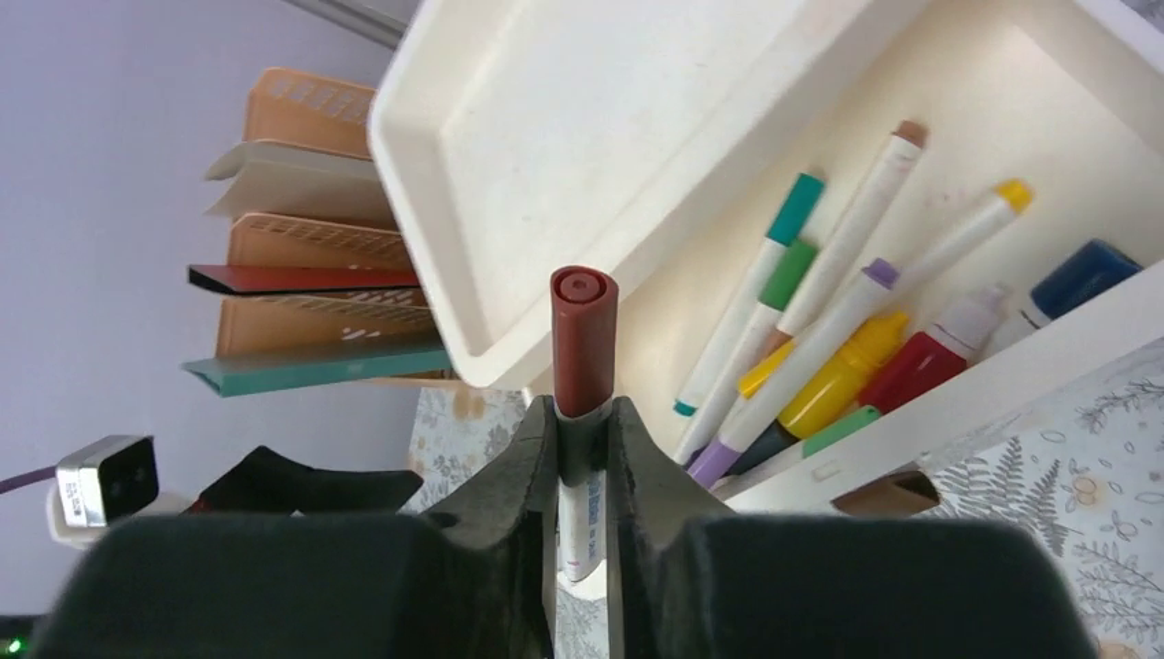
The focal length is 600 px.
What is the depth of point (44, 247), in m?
0.609
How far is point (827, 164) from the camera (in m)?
0.249
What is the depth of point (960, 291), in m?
0.203
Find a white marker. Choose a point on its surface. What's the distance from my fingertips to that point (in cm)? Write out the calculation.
Where the fingertips would meet: at (584, 409), depth ≈ 14.9 cm
White marker: at (794, 213), depth ≈ 25.3 cm
Ahead = object depth - fingertip depth = 25.3 - 14.9 = 10.4 cm
Right of the fingertips ≈ 8.9 cm
Down from the fingertips ≈ -7.1 cm
Total distance = sqrt(ahead^2 + right^2 + down^2) = sqrt(10.4^2 + 8.9^2 + (-7.1)^2) = 15.4 cm
